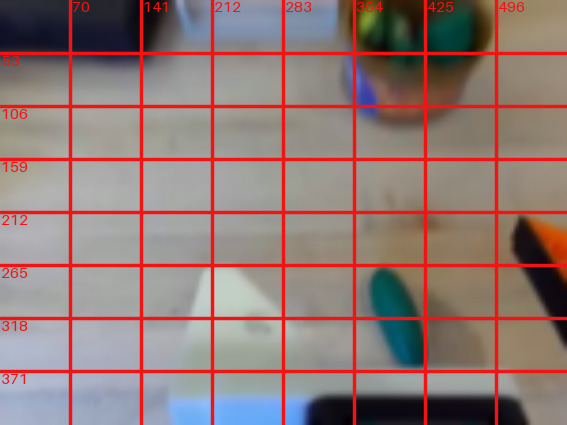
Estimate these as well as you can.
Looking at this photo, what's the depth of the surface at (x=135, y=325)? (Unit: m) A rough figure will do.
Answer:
The surface at (x=135, y=325) sits about 0.39 meters away.
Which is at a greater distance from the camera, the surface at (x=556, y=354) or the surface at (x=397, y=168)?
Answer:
It would be the surface at (x=397, y=168).
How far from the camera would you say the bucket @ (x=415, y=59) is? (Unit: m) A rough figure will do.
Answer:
That's 0.39 meters.
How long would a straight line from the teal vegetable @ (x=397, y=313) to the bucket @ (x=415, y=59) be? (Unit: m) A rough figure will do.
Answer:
It comes to 0.23 meters.
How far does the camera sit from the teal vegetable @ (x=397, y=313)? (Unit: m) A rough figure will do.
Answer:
I'd say 0.35 meters.
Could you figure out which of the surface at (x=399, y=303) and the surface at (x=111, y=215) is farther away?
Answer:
The surface at (x=111, y=215), by depth.
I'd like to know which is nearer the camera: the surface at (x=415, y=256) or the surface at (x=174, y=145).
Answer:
That's the surface at (x=415, y=256).
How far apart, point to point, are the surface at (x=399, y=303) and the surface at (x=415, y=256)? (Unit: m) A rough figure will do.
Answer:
The distance is about 0.06 meters.
